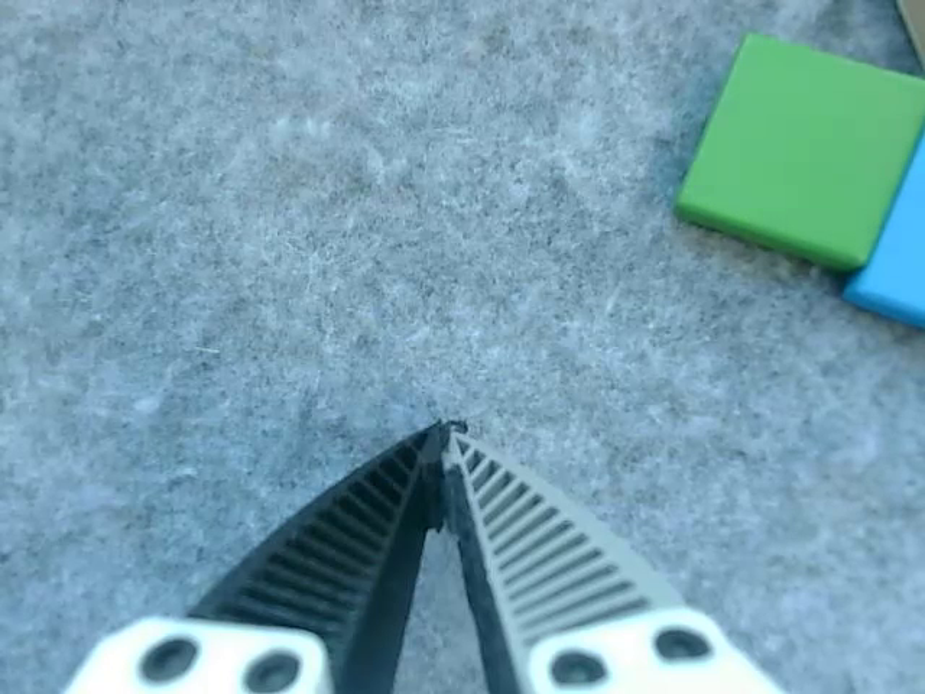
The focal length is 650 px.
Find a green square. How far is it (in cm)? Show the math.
Position in the image: (811, 136)
Opposite edges: (772, 246), (835, 57)
Size in the image = √((835 - 772)² + (246 - 57)²) = 199 px
Real size ≈ 3.6 cm
Depth = focal length · real size / size in the image = 650 · 3.6 / 199 = 11.8 cm
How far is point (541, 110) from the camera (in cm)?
13.6
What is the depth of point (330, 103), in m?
0.143
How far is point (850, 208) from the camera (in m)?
0.117
